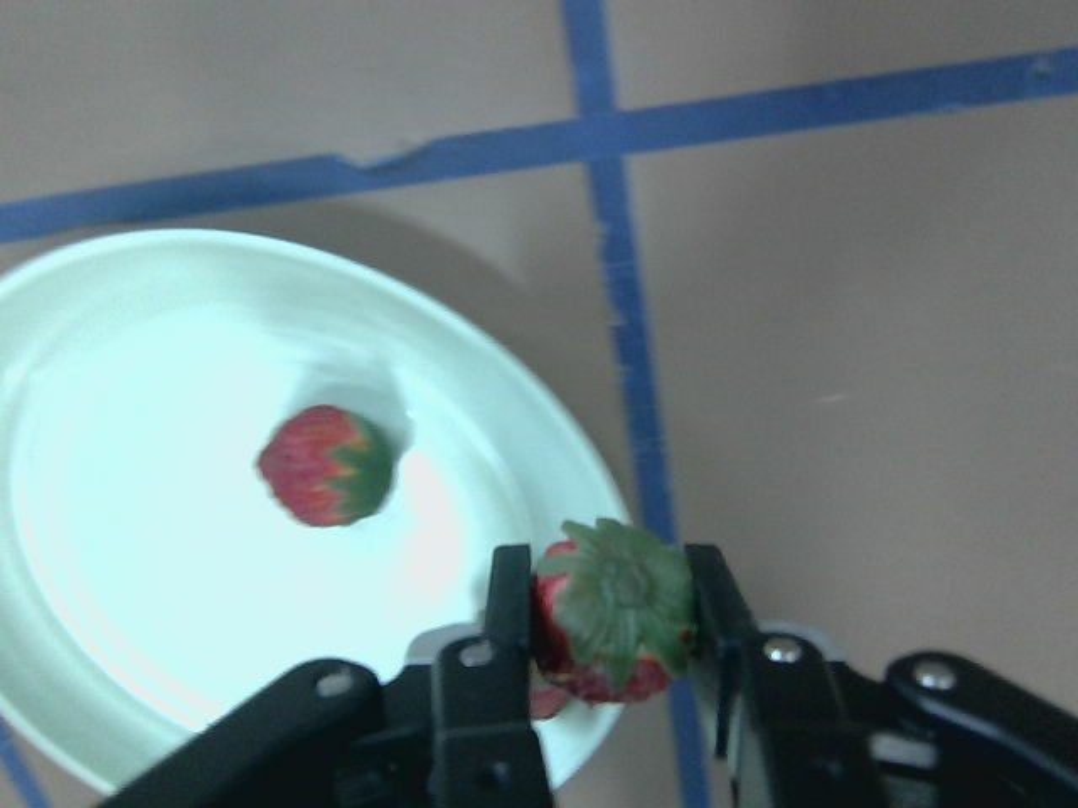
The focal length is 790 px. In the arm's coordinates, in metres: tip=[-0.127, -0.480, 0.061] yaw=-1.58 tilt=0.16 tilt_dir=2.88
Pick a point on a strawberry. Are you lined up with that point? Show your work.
Strawberry: pixel (327, 462)
Going straight down, the gripper lands at: (609, 592)
Error right in the picture ≈ -0.069 m
Error up in the picture ≈ 0.010 m
Picture right, in the arm's axes = (cos(yaw), sin(yaw)) = (cos(-1.58), sin(-1.58)) = (-0.009, -1.000)
Picture up, in the arm's axes = (-sin(yaw), cos(yaw)) = (1.000, -0.009)
Move = error right × picture right + error up × picture up = -0.069 × (-0.009, -1.000) + 0.010 × (1.000, -0.009) = (0.011, 0.069) m
Target = tip + move = (-0.127, -0.480) + (0.011, 0.069) = (-0.116, -0.411) m
Length of the move = √(0.011² + 0.069²) = 0.070 m
Lined up (within 0.02 m)? 0.070 ≥ 0.02, so no
